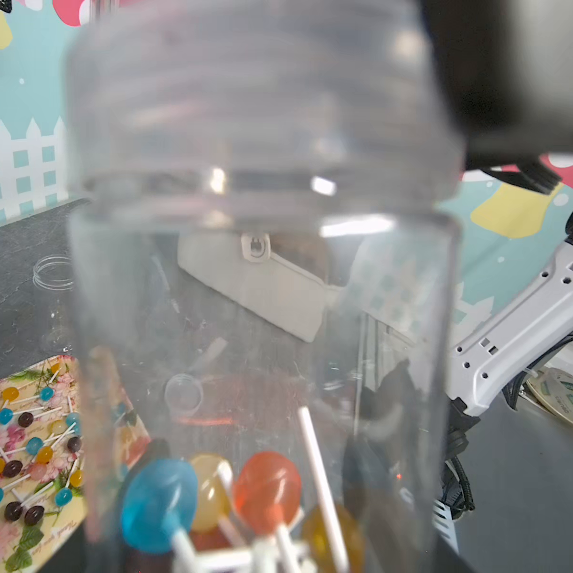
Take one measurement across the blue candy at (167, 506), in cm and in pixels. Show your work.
Real span ~ 1.6 cm
Opposite edges: (123, 500), (195, 511)
Span in pixels = sqrt((195 - 123)**2 + (511 - 500)**2) = 73 px
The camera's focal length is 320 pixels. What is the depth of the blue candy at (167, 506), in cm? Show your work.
Depth = focal length * real span / span in pixels = 320 * 1.6 / 73 = 7.0 cm
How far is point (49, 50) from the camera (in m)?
0.607
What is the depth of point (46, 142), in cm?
67.4
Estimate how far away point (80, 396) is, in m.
0.395
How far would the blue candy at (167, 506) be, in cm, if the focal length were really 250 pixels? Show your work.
Depth = focal length * real span / span in pixels = 250 * 1.6 / 73 = 5.5 cm
